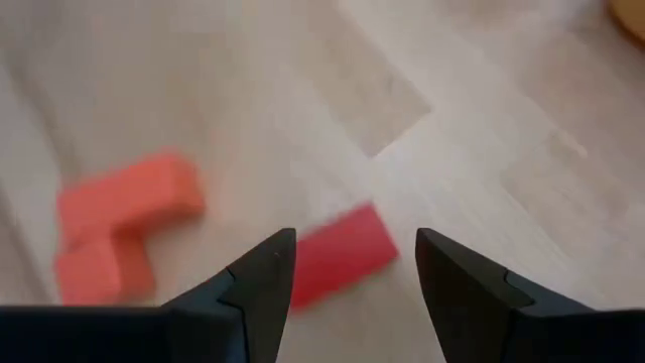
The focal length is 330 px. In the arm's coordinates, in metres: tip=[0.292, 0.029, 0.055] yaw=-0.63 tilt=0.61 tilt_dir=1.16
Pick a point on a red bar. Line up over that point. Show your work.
Red bar: at (343, 255)
Spot straight below the gripper: (362, 246)
Gap right in the picture ≈ -0.009 m
Gap up in the picture ≈ -0.004 m
Picture right, in the arm's axes = (cos(yaw), sin(yaw)) = (cos(-0.63), sin(-0.63)) = (0.808, -0.589)
Picture up, in the arm's axes = (-sin(yaw), cos(yaw)) = (0.589, 0.808)
Move = gap right · picture right + gap up · picture up = -0.009 · (0.808, -0.589) + (-0.004) · (0.589, 0.808) = (-0.010, 0.002) m
Target = tip + move = (0.292, 0.029) + (-0.010, 0.002) = (0.282, 0.031) m
Length of the move = √((-0.010)² + 0.002²) = 0.010 m
Lined up to begin with (within 0.02 m)? 0.010 < 0.02, so yes
